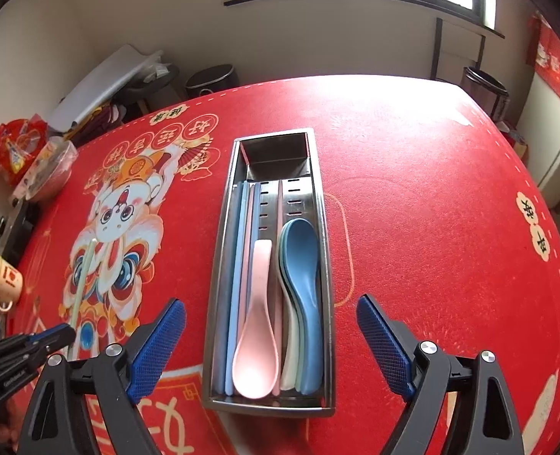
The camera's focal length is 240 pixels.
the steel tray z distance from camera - 19.3 cm
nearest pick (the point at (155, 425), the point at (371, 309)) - the point at (371, 309)
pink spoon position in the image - (256, 329)
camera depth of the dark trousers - dark trousers not visible
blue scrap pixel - no blue scrap visible
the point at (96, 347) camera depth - 20.0 cm
